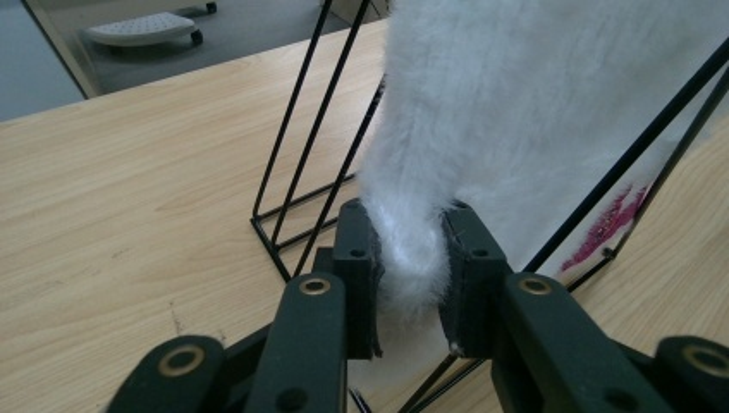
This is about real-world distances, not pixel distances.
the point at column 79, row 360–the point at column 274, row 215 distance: 136 mm
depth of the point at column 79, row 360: 201 mm
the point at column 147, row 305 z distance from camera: 222 mm
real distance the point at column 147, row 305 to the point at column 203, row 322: 38 mm
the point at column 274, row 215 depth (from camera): 268 mm
